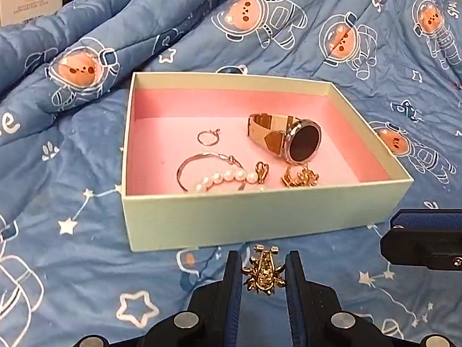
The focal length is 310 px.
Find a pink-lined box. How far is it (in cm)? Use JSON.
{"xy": [190, 221], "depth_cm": 17.3}
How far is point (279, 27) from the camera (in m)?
0.348
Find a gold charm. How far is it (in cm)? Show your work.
Pixel: (309, 175)
Edge pixels: (281, 177), (318, 175)
Size in pixels = sqrt((318 - 281)**2 + (177 - 175)**2) = 37 px
Actual size ~ 3.2 cm
Depth = focal length * actual size / size in pixels = 310 * 3.2 / 37 = 26.8 cm
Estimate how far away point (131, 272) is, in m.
0.164
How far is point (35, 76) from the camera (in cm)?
21.7
